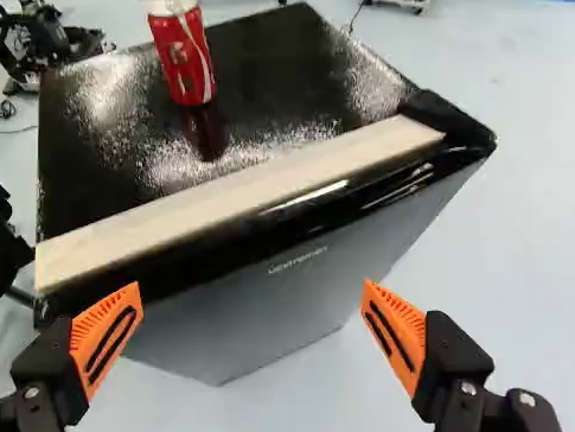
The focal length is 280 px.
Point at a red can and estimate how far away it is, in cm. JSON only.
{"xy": [174, 17], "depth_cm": 28.3}
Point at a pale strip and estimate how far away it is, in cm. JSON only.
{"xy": [166, 221], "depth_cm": 26.3}
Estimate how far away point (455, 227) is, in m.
1.143
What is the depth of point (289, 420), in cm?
83.2
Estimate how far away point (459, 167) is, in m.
0.291
